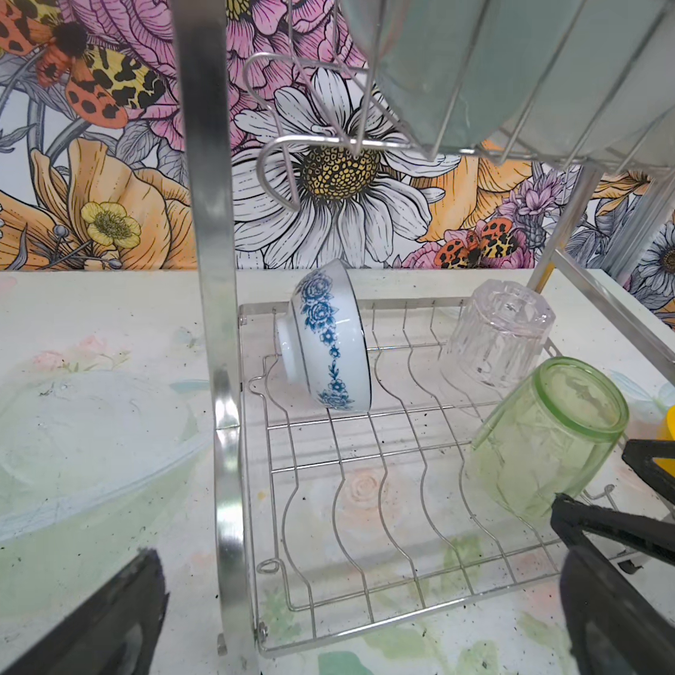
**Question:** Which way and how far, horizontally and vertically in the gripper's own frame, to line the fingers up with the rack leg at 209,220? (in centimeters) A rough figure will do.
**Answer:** Left 5 cm, up 6 cm.

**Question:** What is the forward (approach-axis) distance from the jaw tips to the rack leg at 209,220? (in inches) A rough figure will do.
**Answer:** 3 in.

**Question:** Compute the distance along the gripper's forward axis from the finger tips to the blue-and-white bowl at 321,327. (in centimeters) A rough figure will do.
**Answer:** 19 cm.

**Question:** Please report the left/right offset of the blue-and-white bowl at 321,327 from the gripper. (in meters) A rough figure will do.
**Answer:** Left 0.03 m.

